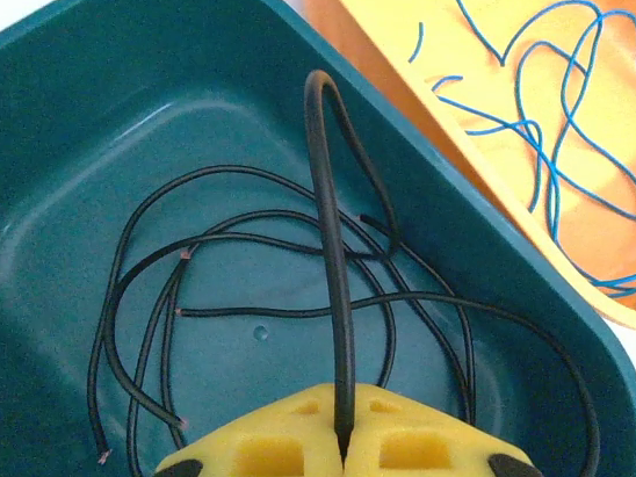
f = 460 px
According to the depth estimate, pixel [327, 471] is 6 centimetres from the camera.
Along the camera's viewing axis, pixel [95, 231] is 20 centimetres out.
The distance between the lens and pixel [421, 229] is 18 centimetres.
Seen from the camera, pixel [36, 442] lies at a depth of 15 centimetres.
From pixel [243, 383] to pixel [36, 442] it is 7 centimetres.
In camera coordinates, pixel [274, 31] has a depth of 17 centimetres.
